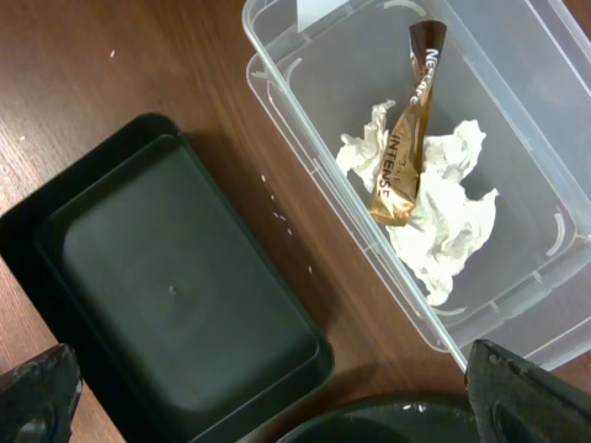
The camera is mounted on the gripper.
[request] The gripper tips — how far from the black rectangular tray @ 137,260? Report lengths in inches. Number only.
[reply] 12.0
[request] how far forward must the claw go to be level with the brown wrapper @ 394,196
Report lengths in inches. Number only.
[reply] 9.4
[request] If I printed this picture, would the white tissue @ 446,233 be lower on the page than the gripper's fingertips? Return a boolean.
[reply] False
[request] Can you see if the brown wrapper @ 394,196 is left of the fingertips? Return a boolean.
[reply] False
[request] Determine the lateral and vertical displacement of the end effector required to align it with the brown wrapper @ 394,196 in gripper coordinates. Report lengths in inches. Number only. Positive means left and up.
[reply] -3.9, -2.2
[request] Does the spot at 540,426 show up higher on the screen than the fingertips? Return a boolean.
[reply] False
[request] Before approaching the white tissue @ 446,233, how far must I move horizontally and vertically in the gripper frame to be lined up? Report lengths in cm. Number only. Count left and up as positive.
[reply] -14.5, -8.6
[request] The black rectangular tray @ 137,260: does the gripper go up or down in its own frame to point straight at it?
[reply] down
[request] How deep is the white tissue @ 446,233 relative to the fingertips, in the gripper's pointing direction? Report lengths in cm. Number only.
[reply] 23.1
